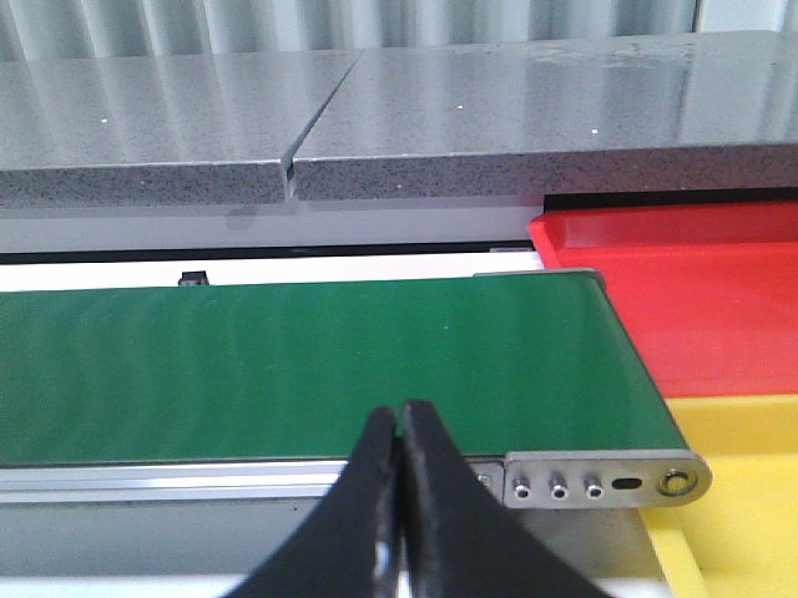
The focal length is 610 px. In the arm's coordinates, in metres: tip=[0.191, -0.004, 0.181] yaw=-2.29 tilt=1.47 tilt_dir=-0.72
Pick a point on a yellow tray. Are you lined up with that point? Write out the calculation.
Yellow tray: pixel (727, 545)
Going straight down, the gripper lands: below the picture
Gap right in the picture: about 0.144 m
Gap up in the picture: about 0.114 m
Picture right, in the arm's axes = (cos(yaw), sin(yaw)) = (cos(-2.29), sin(-2.29)) = (-0.659, -0.752)
Picture up, in the arm's axes = (-sin(yaw), cos(yaw)) = (0.752, -0.659)
Move = gap right * picture right + gap up * picture up = 0.144 * (-0.659, -0.752) + 0.114 * (0.752, -0.659) = (-0.009, -0.183) m
Goal = tip + move = (0.191, -0.004) + (-0.009, -0.183) = (0.182, -0.187) m
Distance to move = sqrt((-0.009)^2 + (-0.183)^2) = 0.183 m
Lined up (within 0.02 m)? 0.183 >= 0.02, so no
